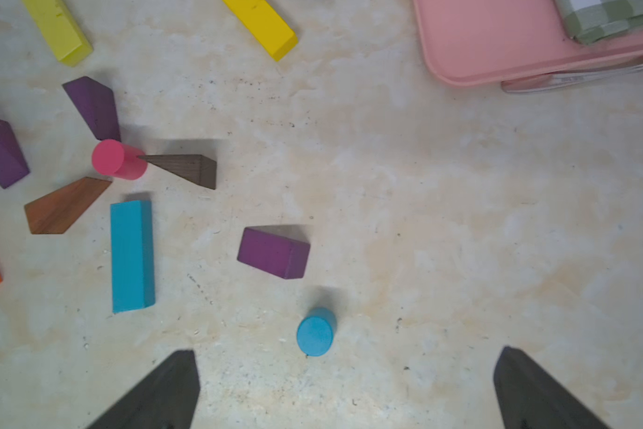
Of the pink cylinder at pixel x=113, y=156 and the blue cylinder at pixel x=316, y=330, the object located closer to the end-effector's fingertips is the blue cylinder.
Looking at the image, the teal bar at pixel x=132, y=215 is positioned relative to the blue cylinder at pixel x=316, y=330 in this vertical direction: up.
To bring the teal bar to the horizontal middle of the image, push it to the right.
